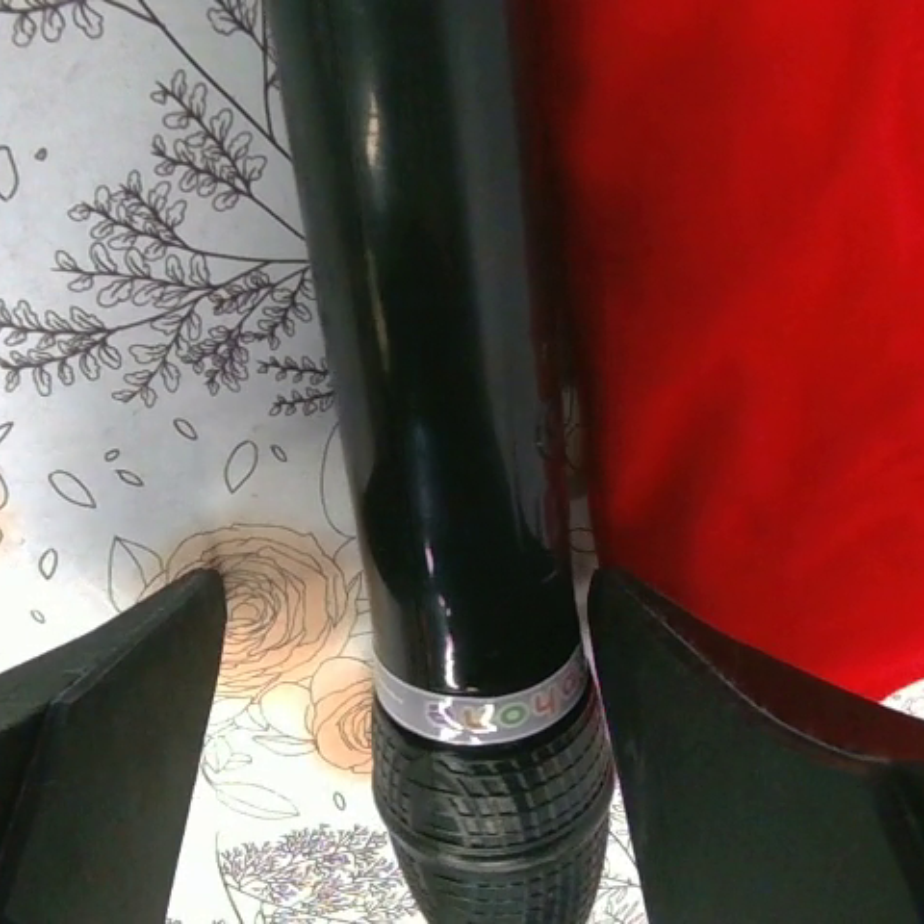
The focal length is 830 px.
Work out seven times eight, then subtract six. 50
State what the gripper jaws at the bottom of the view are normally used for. grasping and holding objects
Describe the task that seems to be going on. picking up or placing a cylindrical object
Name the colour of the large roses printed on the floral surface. peach or pale orange
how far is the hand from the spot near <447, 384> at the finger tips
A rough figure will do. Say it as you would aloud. five centimetres
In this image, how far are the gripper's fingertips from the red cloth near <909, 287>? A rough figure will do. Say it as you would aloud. nine centimetres
